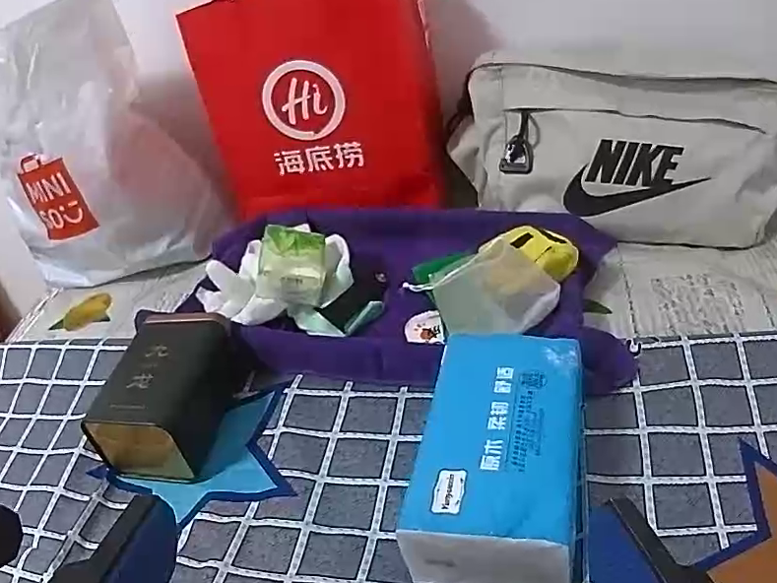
**Would nudging the green packet near (291, 269) leftward in the camera's view give it more room from the blue tissue pack near (493, 504)?**
Yes.

**Loading items starting from the right side of the image, is the blue tissue pack near (493, 504) loaded after or before the green packet near (291, 269)?**
Before.

**Moving at the same steady speed straight from the camera, which could the gripper reach first, the green packet near (291, 269) or the blue tissue pack near (493, 504)?**
The blue tissue pack.

